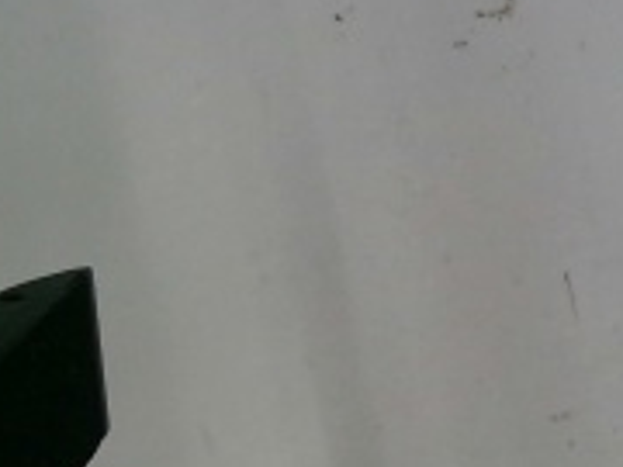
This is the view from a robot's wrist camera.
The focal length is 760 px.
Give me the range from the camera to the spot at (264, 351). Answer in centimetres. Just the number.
23.8
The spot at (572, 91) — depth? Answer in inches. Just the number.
9.9
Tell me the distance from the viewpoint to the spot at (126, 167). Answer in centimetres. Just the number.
24.3
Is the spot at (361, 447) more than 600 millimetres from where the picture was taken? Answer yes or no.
no
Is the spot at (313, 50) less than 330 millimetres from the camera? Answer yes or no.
yes
